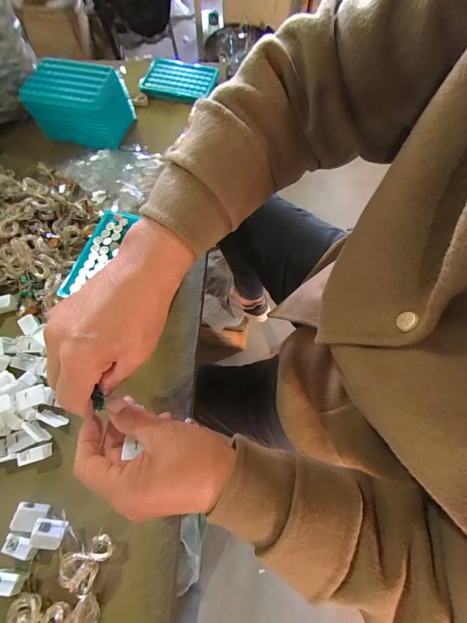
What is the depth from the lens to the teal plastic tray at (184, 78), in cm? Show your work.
Edge pixels: (143, 76), (214, 87)
True size across the line of sight ≈ 13.7 cm
Size in the image = √((214 − 143)² + (87 − 76)²) = 72 px
Focal length ≈ 270 px
Distance from the camera = focal length × true size ÷ size in the image = 270 × 13.7 ÷ 72 = 51.4 cm
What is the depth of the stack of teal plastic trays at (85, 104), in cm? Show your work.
Edge pixels: (22, 104), (133, 104)
True size across the line of sight ≈ 17.7 cm
Size in the image = 133 − 22 = 111 px
Distance from the camera = focal length × true size ÷ size in the image = 270 × 17.7 ÷ 111 = 43.1 cm
